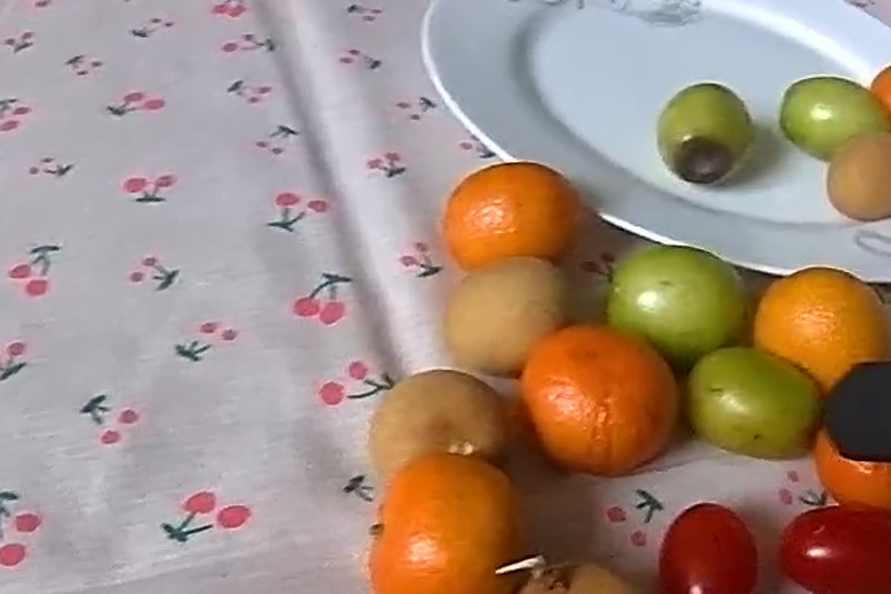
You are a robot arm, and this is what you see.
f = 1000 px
[request] Would you mind estimating how wide the orange near 596,392 is? I need it in cm.
[reply] 3.4
[request] Which has the larger depth value, the orange near 596,392 or the white plate?
[reply] white plate
[request] depth of the brown fruit near 872,180
I need it in cm.
[reply] 27.7
[request] How far is the brown fruit near 872,180 to the white plate near 552,47? I need it in cm.
[reply] 11.9
[request] Along the viewing direction, how far away is the green fruit near 671,295? I need it in cm.
[reply] 22.5
